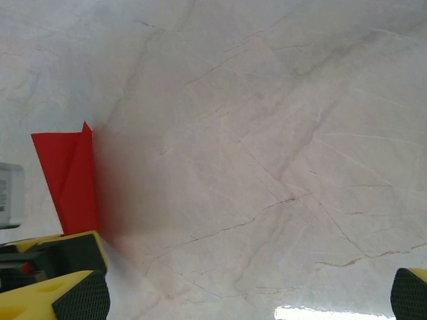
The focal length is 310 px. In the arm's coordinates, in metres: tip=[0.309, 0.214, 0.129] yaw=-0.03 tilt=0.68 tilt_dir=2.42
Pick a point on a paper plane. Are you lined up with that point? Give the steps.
Paper plane: at (70, 183)
Spot straight below the gripper: (348, 215)
Error right in the picture ≈ -0.240 m
Error up in the picture ≈ 0.014 m
Picture right, in the arm's axes = (cos(yaw), sin(yaw)) = (cos(-0.03), sin(-0.03)) = (1.000, -0.030)
Picture up, in the arm's axes = (-sin(yaw), cos(yaw)) = (0.030, 1.000)
Move = error right × picture right + error up × picture up = -0.240 × (1.000, -0.030) + 0.014 × (0.030, 1.000) = (-0.240, 0.021) m
New position = tip + move = (0.309, 0.214) + (-0.240, 0.021) = (0.069, 0.235) m
Length of the move = √((-0.240)² + 0.021²) = 0.241 m
Lined up (within 0.02 m)? 0.241 ≥ 0.02, so no
